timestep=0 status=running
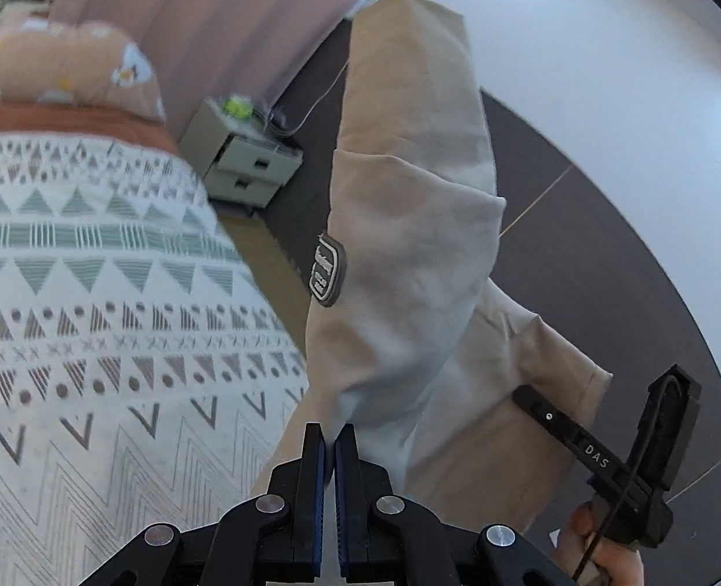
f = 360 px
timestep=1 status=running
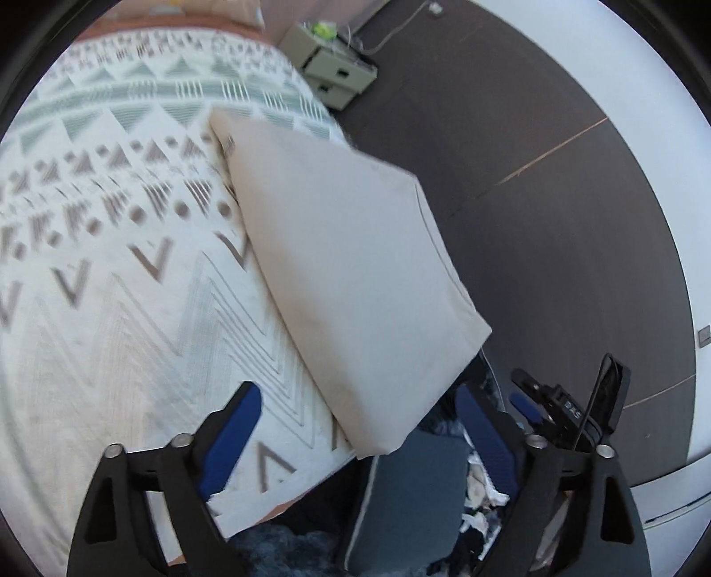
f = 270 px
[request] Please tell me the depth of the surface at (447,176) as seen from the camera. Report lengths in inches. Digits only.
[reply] 43.1
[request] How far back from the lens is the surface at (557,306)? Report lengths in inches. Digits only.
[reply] 36.2
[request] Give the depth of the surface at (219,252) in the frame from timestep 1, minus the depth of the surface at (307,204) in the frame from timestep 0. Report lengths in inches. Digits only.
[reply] -55.6
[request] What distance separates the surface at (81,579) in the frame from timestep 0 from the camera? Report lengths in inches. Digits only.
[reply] 6.1
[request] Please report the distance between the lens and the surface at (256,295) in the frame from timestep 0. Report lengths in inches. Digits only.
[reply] 24.8
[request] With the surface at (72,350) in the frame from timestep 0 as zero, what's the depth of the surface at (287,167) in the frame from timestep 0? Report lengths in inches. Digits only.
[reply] 48.6
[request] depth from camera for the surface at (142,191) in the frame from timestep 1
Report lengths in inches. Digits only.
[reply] 7.1
